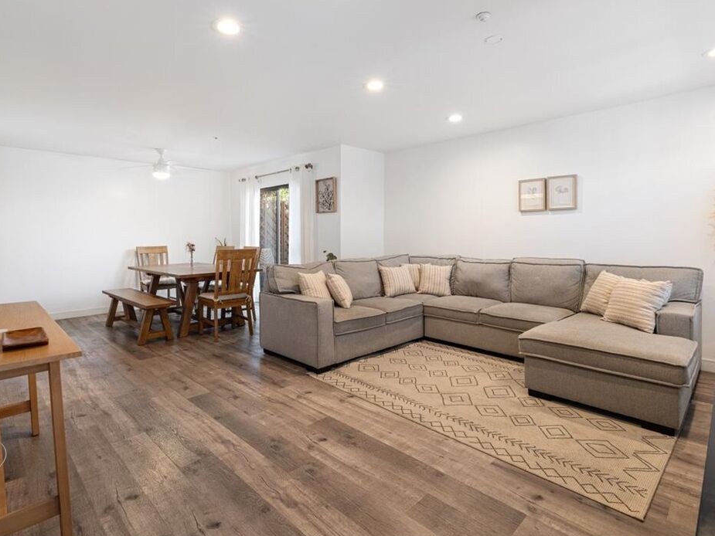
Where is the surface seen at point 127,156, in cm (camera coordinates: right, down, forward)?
(-353, -171, 586)

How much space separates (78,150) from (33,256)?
1.62 meters

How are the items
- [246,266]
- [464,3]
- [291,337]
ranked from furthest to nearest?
1. [246,266]
2. [291,337]
3. [464,3]

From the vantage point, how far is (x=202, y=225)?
7225mm

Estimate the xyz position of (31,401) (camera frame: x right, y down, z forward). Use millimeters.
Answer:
(-1902, 777, 2223)

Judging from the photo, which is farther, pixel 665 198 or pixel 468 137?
pixel 468 137

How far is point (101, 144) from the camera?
16.7ft

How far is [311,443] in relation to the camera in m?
2.23

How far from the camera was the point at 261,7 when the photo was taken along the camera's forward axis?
2156 mm

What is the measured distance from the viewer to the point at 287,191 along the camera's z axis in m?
6.48

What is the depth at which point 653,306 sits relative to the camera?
10.0ft

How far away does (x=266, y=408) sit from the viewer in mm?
2658

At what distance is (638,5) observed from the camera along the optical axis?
2216mm

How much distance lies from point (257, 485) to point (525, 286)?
328 centimetres

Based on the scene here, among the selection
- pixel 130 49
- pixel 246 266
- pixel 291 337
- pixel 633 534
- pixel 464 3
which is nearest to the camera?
pixel 633 534

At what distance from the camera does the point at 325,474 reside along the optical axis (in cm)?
194

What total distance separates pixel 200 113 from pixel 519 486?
13.4ft

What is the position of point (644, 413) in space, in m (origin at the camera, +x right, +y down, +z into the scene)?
(1.73, 0.88, 2.46)

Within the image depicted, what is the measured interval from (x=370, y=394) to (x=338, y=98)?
8.47 feet

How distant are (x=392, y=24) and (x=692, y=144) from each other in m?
2.97

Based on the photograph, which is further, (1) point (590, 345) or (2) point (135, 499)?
(1) point (590, 345)

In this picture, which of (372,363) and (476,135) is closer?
(372,363)

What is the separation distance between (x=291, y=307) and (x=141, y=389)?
135 centimetres
